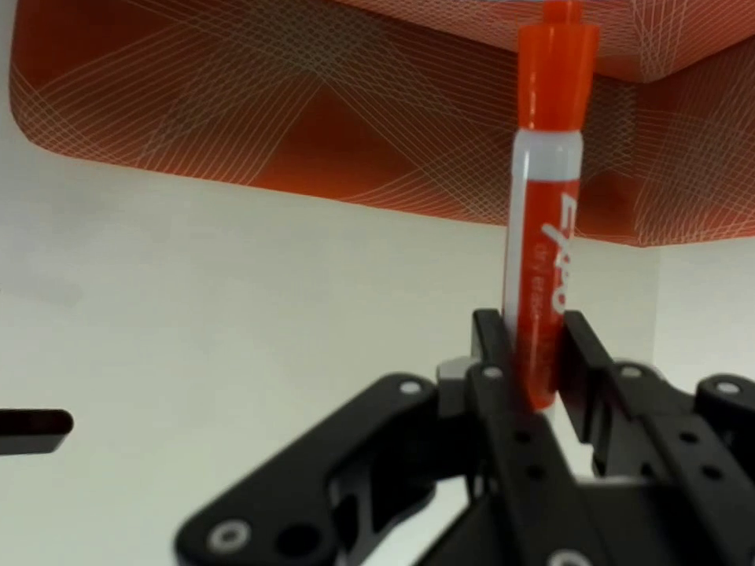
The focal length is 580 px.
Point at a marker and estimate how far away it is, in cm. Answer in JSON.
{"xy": [547, 221], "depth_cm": 14.1}
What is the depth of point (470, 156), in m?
1.162
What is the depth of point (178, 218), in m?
1.096
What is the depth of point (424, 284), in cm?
127.8
